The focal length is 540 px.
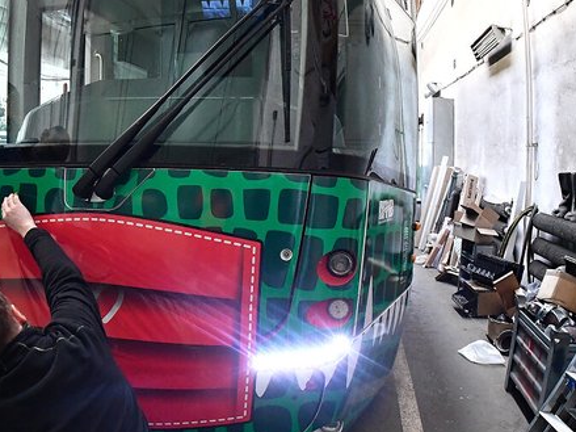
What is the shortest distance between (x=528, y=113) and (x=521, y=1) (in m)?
1.54

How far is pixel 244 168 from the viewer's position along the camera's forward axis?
82.1 inches

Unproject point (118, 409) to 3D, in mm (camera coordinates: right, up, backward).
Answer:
(-614, -687, -1864)

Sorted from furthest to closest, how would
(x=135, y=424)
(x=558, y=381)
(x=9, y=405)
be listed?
(x=558, y=381), (x=135, y=424), (x=9, y=405)

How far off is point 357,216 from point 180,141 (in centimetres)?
79

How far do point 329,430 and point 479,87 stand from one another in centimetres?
894

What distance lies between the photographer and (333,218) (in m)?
2.19

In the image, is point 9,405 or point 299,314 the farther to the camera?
point 299,314

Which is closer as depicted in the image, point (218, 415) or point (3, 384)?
point (3, 384)

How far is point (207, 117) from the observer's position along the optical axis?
7.10 ft

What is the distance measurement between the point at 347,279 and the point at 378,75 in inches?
41.5

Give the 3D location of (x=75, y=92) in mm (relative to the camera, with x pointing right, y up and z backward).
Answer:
(-949, 548, -2233)

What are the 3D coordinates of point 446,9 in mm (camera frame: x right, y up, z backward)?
(3588, 4881, -13309)

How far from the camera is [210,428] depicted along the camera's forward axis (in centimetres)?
221

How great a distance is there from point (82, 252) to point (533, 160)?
6501 millimetres

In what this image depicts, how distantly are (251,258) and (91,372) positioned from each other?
717 millimetres

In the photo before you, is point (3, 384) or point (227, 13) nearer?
point (3, 384)

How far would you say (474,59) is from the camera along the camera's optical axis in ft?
33.6

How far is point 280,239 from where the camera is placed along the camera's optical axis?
6.92 feet

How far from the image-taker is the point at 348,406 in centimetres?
253

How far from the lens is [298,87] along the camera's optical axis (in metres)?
2.16

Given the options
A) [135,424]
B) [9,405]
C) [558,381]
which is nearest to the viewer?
[9,405]

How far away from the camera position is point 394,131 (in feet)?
9.91
